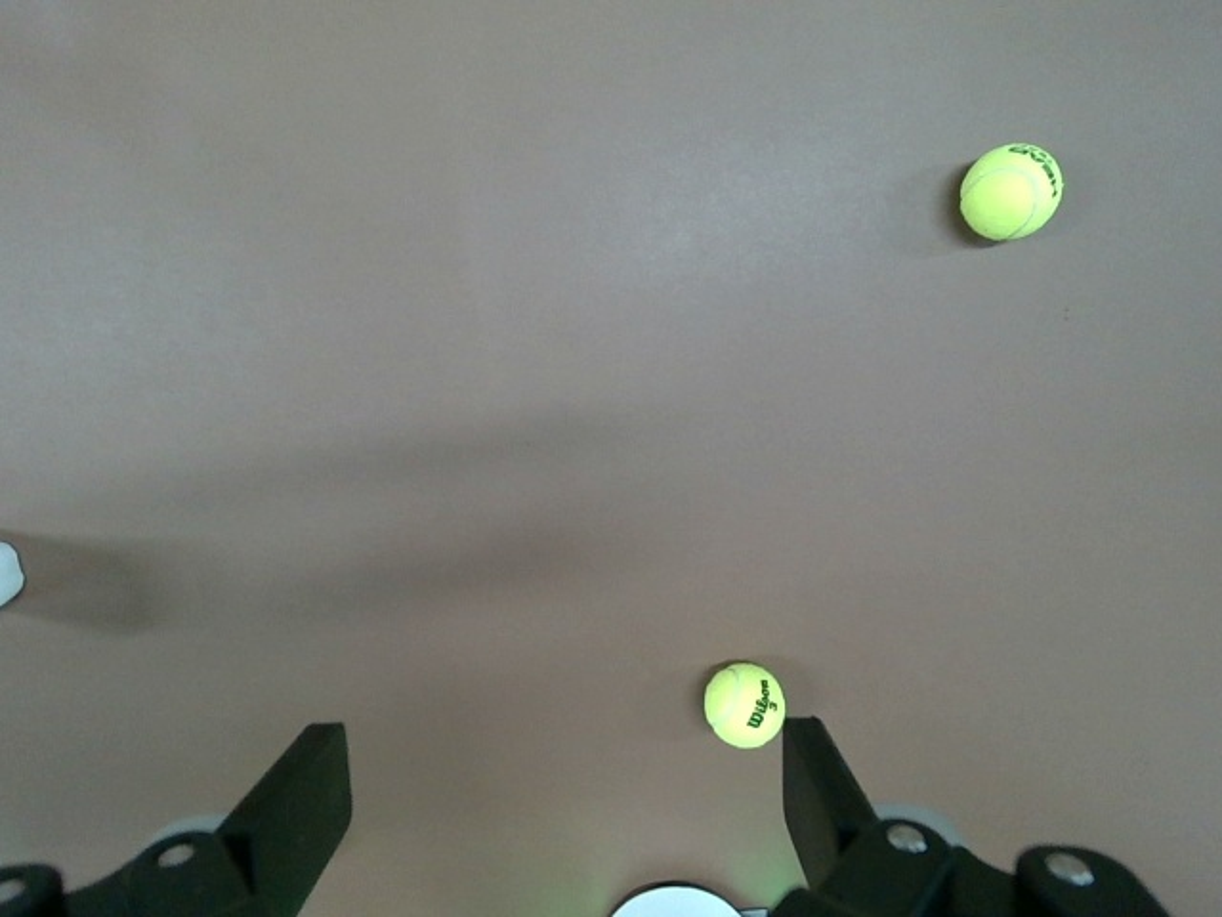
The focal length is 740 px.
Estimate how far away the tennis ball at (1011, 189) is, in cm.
51.7
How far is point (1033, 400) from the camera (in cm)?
60.6
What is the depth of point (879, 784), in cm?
68.4
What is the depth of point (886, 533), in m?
0.63
